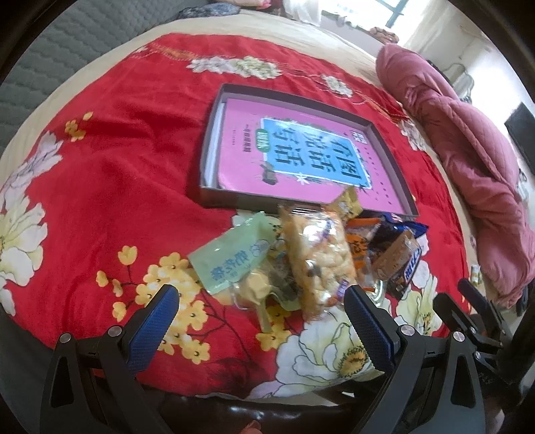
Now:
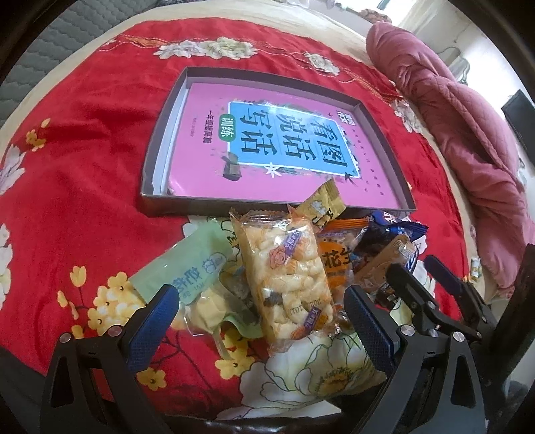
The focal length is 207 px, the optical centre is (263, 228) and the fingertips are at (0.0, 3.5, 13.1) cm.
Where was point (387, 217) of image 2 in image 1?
[395, 217]
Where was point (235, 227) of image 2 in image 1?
[281, 217]
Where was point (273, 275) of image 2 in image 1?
[314, 252]
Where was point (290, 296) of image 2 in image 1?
[326, 269]
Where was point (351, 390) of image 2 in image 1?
[365, 374]
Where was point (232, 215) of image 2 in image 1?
[280, 207]
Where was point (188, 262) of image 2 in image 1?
[238, 246]
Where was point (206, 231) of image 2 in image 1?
[254, 221]
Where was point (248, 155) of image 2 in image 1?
[282, 165]
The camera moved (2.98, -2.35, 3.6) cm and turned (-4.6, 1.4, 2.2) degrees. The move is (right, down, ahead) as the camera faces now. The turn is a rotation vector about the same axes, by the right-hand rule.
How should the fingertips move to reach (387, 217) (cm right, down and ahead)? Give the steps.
In image 1: (395, 217)
Lens distortion: too large to triangulate
Estimated depth ≈ 16.1 cm
Right of the camera ≈ 11.1 cm
Down from the camera ≈ -1.0 cm
Offset = (right, down, depth) - fingertips = (11.1, -1.0, 16.1) - (0.0, 3.5, 13.1) = (11.1, -4.5, 3.0) cm
Is that point where the fingertips would close? no
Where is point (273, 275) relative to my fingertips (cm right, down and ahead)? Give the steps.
In image 1: (314, 252)
Lens distortion: small
With the camera's turn undone = (314, 252) rotated by (4.6, -1.4, -2.2) degrees = (309, 233)
Shift in y = 233 - 275 = -42 px
Pixels from centre = 233 - 228 = 5 px
Depth = (focal length × move down - pixels from centre × move ahead) / shift = (207 × (-2.35) - 5 × 3.6) / (-42) = (-486.45 - 18) / (-42) = -504.45 / (-42) = 12.0 cm
Right of the camera = (x - centre x) × depth / focal length = (273 - 263) × 12.0 / 207 = 0.6 cm
Down from the camera = (y - centre y) × depth / focal length = (275 - 228) × 12.0 / 207 = 2.7 cm
Offset = (right, down, depth) - fingertips = (0.6, 2.7, 12.0) - (0.0, 3.5, 13.1) = (0.6, -0.8, -1.1) cm
Is that point where the fingertips would close? yes
